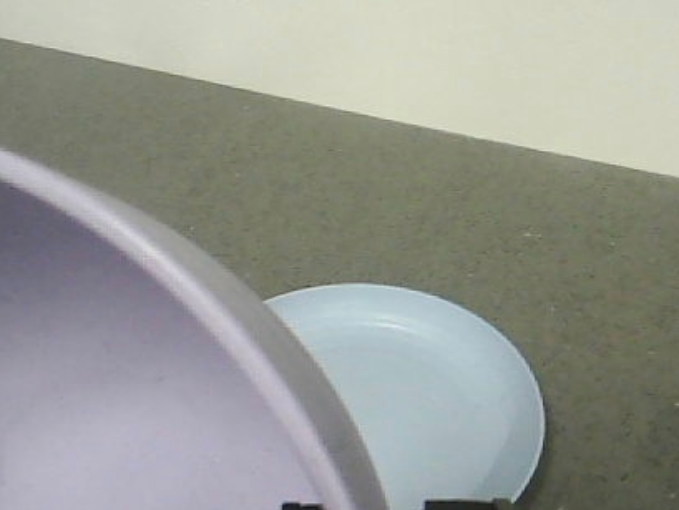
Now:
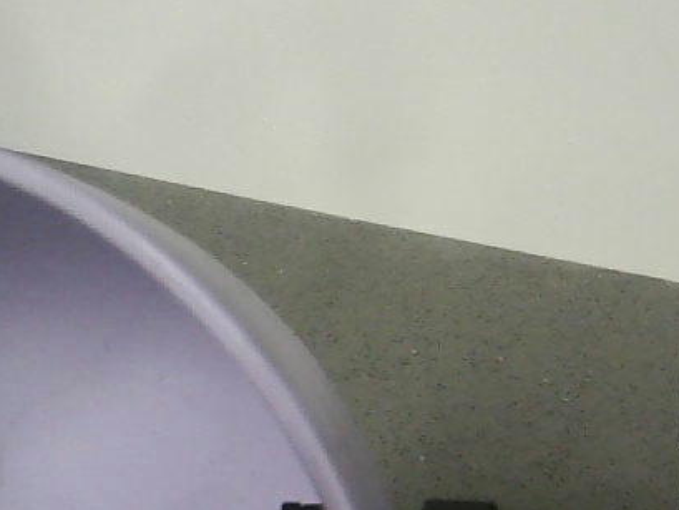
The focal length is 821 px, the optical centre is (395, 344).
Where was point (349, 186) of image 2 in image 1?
[474, 108]
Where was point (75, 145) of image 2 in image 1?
[235, 72]
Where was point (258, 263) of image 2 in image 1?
[397, 167]
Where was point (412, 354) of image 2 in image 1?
[534, 237]
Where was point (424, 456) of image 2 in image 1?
[550, 306]
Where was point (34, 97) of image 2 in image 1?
[205, 28]
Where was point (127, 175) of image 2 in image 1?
[277, 99]
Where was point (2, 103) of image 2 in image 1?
[176, 34]
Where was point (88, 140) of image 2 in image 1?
[247, 67]
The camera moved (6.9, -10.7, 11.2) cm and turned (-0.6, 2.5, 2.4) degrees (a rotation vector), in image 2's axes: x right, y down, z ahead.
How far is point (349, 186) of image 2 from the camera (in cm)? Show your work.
Same point in image 1: (474, 108)
Lens distortion: small
With the camera's turn undone = (474, 108) rotated by (0.6, -2.5, -2.4) degrees = (428, 97)
Parallax in y = 97 - 186 = -89 px
Pixels from centre = 97 - 344 = -247 px
Depth = (focal length * move down - pixels from centre * move ahead) / parallax = (821 * (-10.7) - (-247) * 11.2) / (-89) = (-8784.7 - (-2766.4)) / (-89) = -6018.3 / (-89) = 67.6 cm
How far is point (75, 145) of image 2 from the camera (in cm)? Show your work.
Same point in image 1: (235, 72)
Lens distortion: small
With the camera's turn undone = (235, 72) rotated by (0.6, -2.5, -2.4) degrees = (185, 67)
Parallax in x = 185 - 75 = 110 px
Pixels from centre = 185 - 395 = -210 px
Depth = (focal length * move right - pixels from centre * move ahead) / parallax = (821 * 6.9 - (-210) * 11.2) / 110 = (5664.9 - (-2352)) / 110 = 8016.9 / 110 = 72.9 cm
